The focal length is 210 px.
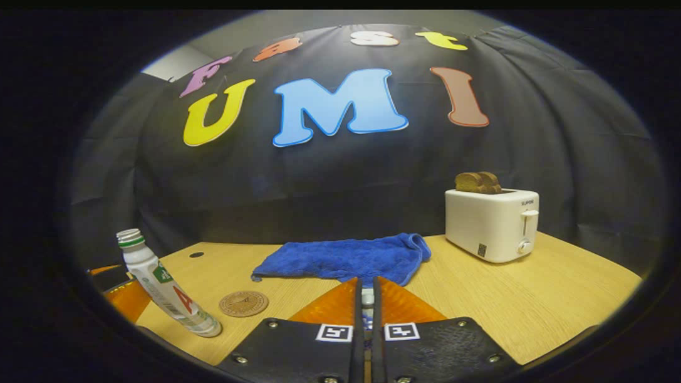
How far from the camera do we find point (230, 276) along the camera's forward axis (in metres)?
0.394

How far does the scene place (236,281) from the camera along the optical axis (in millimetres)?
368

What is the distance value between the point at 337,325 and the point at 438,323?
4.5 centimetres

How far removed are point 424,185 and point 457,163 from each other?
4.62 inches

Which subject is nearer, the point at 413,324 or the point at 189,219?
the point at 413,324

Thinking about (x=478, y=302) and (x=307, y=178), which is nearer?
(x=478, y=302)

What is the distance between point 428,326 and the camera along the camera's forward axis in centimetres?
6.0

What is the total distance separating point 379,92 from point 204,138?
711mm

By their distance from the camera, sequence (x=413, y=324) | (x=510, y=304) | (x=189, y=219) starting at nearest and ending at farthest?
(x=413, y=324) < (x=510, y=304) < (x=189, y=219)

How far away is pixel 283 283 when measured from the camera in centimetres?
35.3

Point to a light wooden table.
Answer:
(566, 289)

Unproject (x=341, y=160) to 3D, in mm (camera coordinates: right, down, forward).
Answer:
(4, -98, 571)

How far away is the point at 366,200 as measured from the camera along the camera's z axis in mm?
573

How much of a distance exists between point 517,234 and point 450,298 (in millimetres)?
160

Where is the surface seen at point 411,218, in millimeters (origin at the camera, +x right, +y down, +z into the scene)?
(200, 81, 548)

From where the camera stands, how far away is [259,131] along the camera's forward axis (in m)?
0.645

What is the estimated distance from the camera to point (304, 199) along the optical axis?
0.623 metres

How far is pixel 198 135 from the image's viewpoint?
72.8 centimetres
